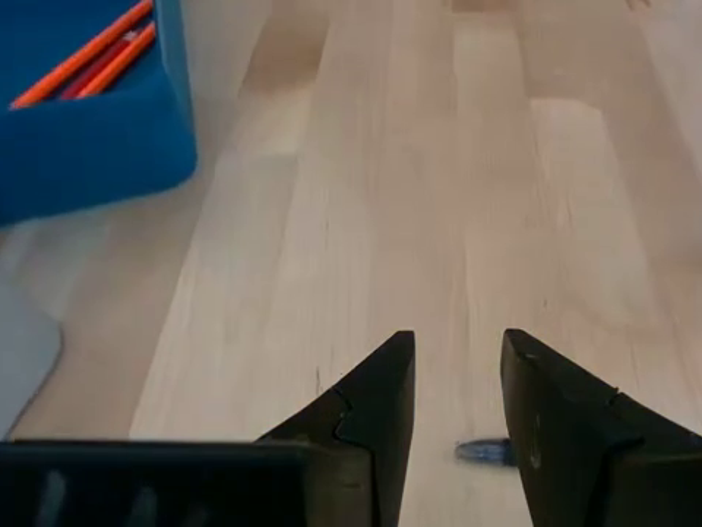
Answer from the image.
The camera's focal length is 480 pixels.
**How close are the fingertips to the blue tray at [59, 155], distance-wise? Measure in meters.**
0.220 meters.

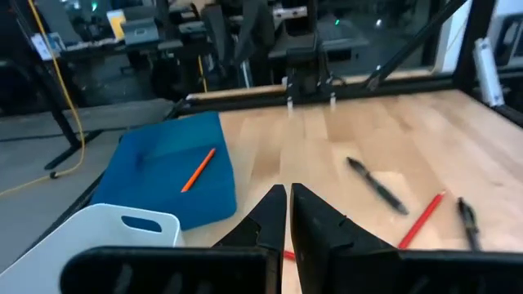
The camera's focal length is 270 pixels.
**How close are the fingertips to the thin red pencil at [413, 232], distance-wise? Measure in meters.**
0.265 meters.

